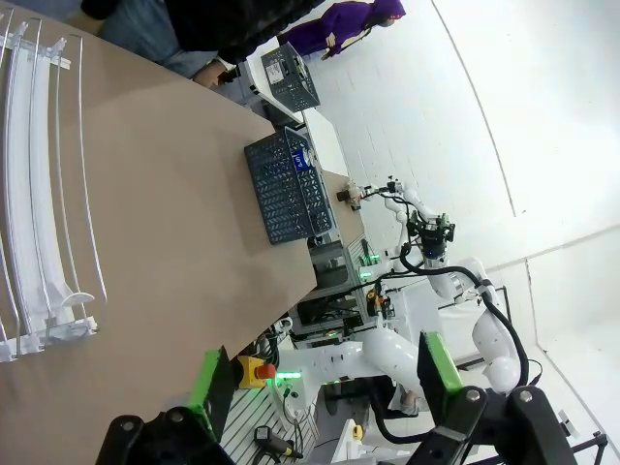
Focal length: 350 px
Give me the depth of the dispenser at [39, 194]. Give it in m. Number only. 0.305
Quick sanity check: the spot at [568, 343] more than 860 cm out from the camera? no
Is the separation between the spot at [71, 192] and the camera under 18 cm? no
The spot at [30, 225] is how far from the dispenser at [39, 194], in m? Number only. 0.040
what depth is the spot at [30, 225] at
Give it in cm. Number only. 28.8
